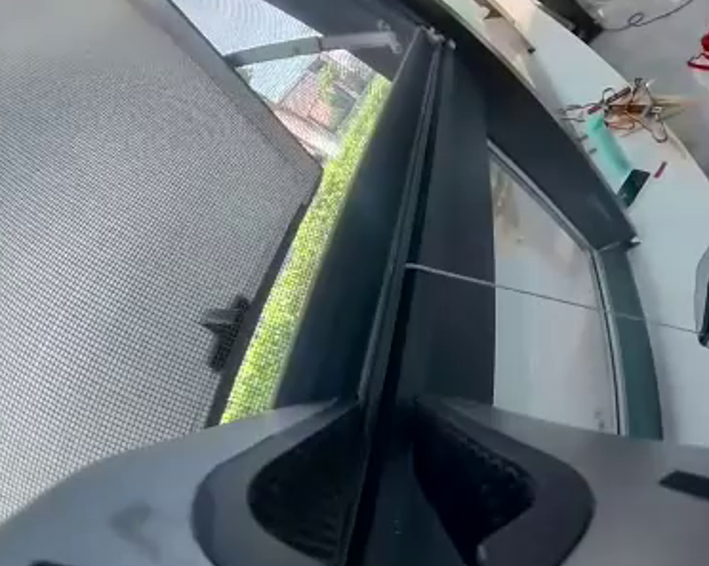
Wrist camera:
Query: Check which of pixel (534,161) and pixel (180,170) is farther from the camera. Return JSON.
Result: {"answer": "pixel (534,161)"}
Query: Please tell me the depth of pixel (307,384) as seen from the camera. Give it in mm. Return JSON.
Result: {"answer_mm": 111}
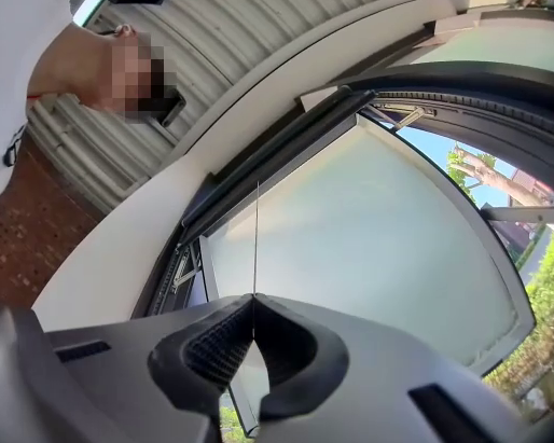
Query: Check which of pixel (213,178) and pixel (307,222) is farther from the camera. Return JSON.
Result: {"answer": "pixel (213,178)"}
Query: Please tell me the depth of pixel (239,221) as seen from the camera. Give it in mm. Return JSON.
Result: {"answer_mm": 638}
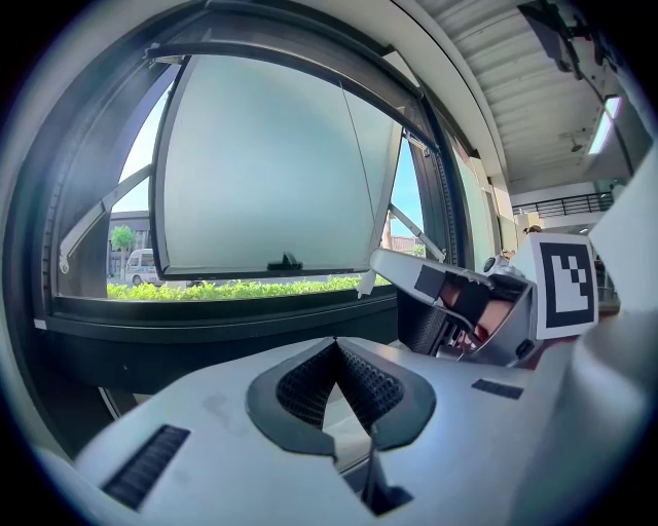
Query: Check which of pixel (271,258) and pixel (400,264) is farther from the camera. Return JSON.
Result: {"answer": "pixel (271,258)"}
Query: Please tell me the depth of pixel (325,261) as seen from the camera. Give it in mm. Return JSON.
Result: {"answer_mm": 580}
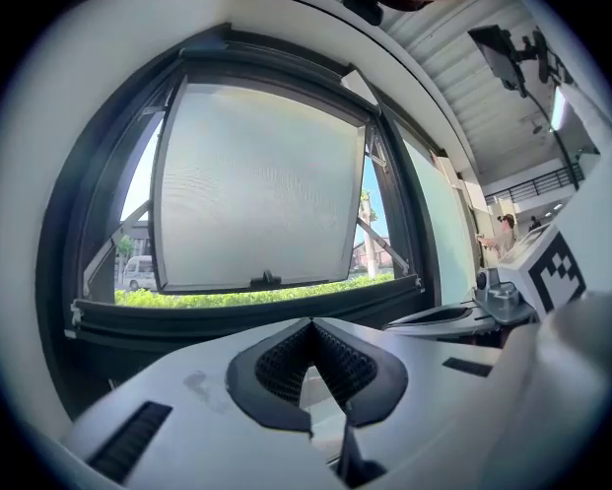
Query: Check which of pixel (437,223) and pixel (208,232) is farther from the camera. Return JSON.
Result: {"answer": "pixel (437,223)"}
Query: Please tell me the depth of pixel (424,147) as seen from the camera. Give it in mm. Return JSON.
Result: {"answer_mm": 1099}
